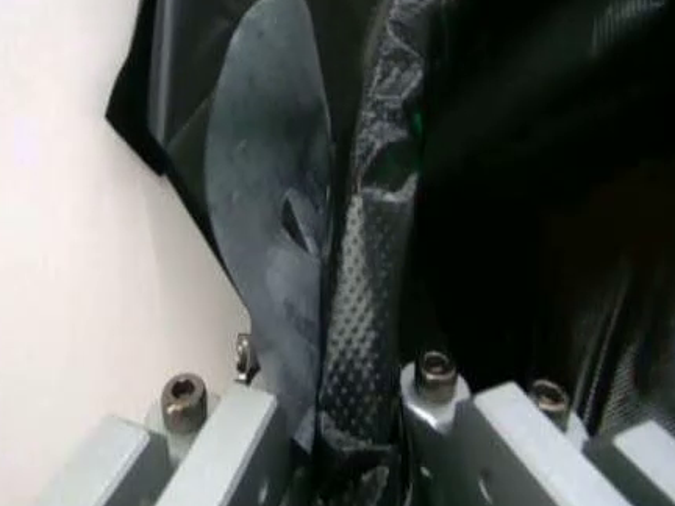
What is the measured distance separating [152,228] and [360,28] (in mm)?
202

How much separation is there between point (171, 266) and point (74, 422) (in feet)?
0.346

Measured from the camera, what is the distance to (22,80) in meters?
0.301

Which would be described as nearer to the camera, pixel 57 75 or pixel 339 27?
pixel 57 75

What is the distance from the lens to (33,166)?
30.8 cm

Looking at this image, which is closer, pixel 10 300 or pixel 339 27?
pixel 10 300

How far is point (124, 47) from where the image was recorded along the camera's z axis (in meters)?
0.338

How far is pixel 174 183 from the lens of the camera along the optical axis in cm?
35.1

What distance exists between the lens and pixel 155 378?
0.368 m

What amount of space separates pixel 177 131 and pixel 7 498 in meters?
0.216

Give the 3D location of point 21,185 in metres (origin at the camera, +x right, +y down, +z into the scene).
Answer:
(-0.204, -0.033, 0.305)

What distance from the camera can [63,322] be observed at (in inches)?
12.79

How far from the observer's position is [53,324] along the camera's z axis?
322mm

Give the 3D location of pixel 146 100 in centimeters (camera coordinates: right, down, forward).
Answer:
(-13.1, -7.8, 33.4)

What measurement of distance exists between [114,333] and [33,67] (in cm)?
14.4

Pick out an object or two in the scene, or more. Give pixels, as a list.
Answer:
- garbage bag (539, 100)

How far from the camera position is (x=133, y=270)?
0.351 metres
